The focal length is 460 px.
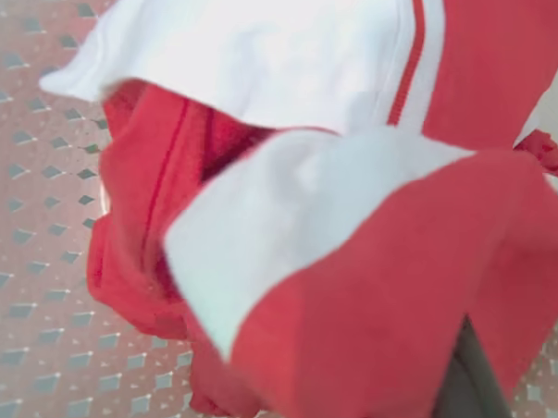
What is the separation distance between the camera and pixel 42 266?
0.174 meters

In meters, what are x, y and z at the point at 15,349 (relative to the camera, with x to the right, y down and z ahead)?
(-0.076, 0.041, 0.150)

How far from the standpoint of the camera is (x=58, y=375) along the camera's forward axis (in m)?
0.153

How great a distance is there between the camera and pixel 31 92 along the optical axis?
167 mm

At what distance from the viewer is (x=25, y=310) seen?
161 mm

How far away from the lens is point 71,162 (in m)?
0.192

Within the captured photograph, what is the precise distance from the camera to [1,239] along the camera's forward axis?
0.542ft

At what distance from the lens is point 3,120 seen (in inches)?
6.40

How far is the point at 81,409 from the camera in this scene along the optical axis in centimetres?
14.9

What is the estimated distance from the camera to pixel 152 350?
0.185 meters
